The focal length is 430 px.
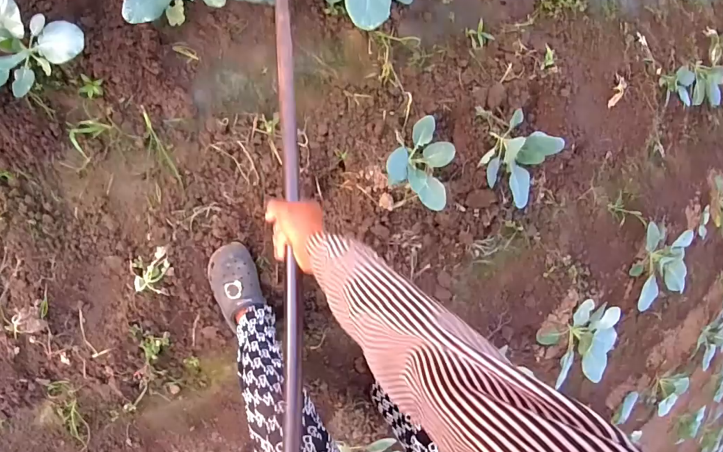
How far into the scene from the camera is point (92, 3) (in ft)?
2.339

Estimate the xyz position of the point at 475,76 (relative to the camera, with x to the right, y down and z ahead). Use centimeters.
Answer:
(31.2, -37.2, 102.9)

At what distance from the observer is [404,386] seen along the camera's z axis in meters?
0.388

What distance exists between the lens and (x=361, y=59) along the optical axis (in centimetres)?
98.5

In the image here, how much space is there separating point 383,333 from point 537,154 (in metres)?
0.768

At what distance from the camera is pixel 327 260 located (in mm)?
486

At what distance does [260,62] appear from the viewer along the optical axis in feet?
3.001

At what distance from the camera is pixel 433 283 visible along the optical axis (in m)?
1.152

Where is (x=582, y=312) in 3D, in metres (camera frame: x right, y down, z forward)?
(0.656, 0.232, 1.097)

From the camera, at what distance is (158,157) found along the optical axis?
34.02 inches

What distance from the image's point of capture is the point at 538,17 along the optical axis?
107.0 cm

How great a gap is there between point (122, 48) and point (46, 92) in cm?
20.7

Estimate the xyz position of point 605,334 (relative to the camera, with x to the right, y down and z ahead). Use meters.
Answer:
(0.793, 0.317, 1.151)

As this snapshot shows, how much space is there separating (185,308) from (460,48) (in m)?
0.947

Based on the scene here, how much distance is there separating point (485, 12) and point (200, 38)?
760 millimetres

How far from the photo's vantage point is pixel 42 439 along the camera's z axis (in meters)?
0.851
